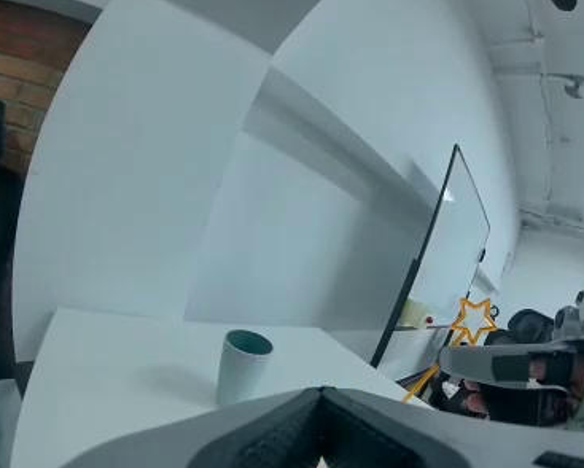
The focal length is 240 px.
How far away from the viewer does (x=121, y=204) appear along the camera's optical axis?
46.3 cm

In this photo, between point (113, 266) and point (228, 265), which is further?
point (228, 265)

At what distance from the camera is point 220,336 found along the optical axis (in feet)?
1.825

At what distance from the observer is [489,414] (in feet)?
0.433

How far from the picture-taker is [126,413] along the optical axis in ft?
0.781

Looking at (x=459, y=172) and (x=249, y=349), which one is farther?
(x=459, y=172)

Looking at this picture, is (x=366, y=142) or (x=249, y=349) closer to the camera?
(x=249, y=349)

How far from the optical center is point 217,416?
72 mm

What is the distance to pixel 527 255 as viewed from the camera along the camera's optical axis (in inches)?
130.53

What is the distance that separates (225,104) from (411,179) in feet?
2.857

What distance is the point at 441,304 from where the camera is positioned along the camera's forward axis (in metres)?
1.220

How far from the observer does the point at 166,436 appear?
0.184ft

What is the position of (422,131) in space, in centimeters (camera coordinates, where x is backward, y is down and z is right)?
(-105.4, -52.0, 61.9)

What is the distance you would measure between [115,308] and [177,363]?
224mm

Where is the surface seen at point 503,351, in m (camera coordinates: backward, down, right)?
(-0.123, 0.080, 0.154)

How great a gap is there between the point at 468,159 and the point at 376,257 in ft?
3.412

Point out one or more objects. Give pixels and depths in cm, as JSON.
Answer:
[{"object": "cup", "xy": [245, 366], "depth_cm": 31.4}]

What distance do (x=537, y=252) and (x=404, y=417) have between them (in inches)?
215.87
